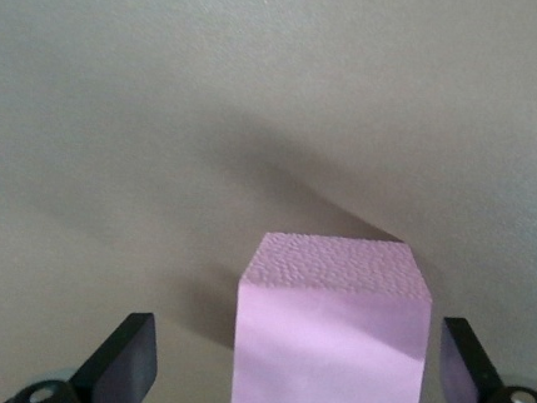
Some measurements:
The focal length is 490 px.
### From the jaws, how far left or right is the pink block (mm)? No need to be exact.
12 millimeters to the right

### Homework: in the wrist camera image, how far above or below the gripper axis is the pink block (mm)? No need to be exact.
16 millimeters up

